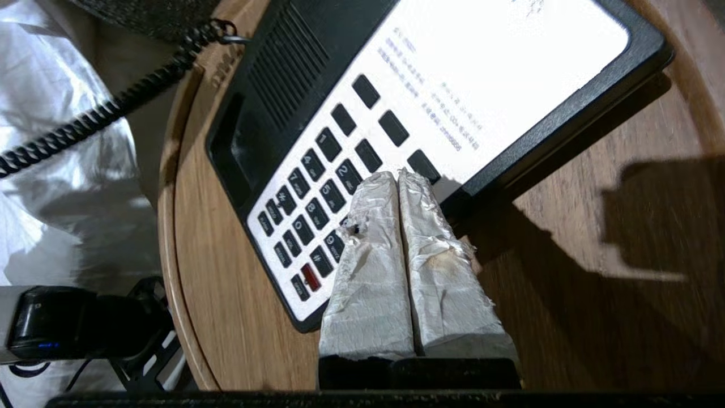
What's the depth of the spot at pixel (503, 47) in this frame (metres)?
The spot at pixel (503, 47) sits about 0.122 metres away.
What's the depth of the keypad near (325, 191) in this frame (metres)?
The keypad near (325, 191) sits about 0.181 metres away.
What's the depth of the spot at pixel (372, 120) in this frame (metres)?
The spot at pixel (372, 120) sits about 0.159 metres away.
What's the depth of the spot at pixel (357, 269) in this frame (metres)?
The spot at pixel (357, 269) sits about 0.081 metres away.
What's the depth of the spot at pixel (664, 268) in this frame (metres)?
The spot at pixel (664, 268) sits about 0.141 metres away.
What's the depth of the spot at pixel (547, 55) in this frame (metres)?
The spot at pixel (547, 55) sits about 0.114 metres away.
